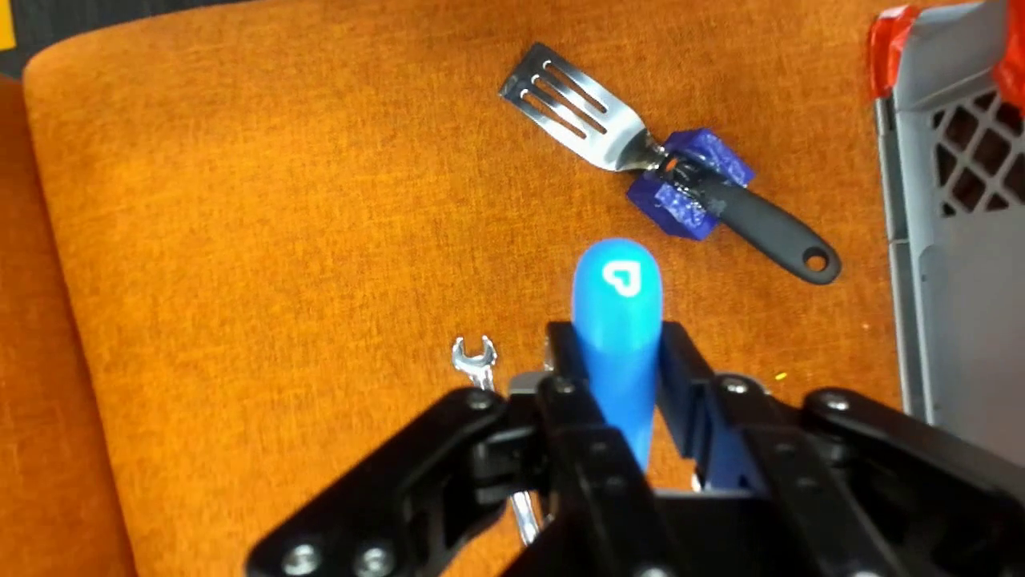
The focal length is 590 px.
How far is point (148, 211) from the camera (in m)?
0.386
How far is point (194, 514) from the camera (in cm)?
39.6
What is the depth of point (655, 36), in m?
0.389
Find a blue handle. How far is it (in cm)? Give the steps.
Position in the image: (617, 279)
Edge pixels: (581, 350), (658, 355)
Apparent span = √((658 − 581)² + (355 − 350)²) = 77 px
Physical span ≈ 2.0 cm
Depth = focal length × physical span ÷ apparent span = 590 × 2.0 ÷ 77 = 15.3 cm
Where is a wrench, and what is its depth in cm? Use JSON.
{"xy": [471, 365], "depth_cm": 38.5}
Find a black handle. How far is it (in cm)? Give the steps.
Position in the image: (759, 221)
Edge pixels: (704, 181), (837, 276)
Apparent span = √((837 − 704)² + (276 − 181)²) = 163 px
Physical span ≈ 8.9 cm
Depth = focal length × physical span ÷ apparent span = 590 × 8.9 ÷ 163 = 32.2 cm
